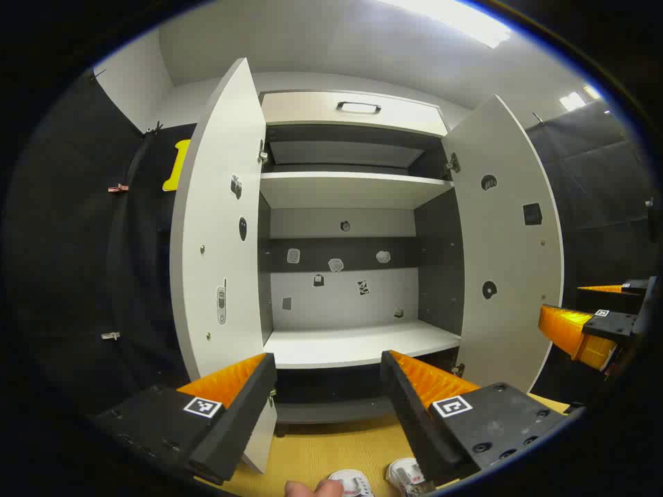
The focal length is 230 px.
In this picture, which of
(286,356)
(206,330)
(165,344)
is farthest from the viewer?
(165,344)

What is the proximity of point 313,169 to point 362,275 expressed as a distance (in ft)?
1.457

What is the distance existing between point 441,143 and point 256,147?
0.499m

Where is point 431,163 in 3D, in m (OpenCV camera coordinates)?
(0.306, -0.292, 0.578)

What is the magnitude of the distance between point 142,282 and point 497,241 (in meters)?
1.162

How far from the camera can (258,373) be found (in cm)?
11.2

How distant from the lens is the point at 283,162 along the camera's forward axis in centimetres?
70.2

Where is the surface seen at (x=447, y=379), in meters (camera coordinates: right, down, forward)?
(0.065, 0.082, 0.090)

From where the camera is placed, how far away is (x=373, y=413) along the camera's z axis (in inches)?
15.42

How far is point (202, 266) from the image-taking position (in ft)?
0.617

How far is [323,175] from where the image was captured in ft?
1.561

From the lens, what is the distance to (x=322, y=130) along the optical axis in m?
0.505

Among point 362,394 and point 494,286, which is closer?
point 494,286

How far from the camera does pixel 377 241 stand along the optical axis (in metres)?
0.713

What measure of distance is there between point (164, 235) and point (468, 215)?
3.424 feet

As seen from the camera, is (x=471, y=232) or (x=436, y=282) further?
(x=436, y=282)

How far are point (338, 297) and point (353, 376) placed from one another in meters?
0.310

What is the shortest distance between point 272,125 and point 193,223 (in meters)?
0.440

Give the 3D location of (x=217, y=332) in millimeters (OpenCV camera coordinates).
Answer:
(-125, 105, 204)

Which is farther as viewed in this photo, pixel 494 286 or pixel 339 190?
pixel 339 190

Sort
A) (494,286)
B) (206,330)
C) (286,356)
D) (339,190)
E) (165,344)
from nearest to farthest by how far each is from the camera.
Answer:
(206,330)
(494,286)
(286,356)
(339,190)
(165,344)

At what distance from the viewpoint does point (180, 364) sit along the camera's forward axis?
639 millimetres

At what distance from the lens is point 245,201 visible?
341 mm
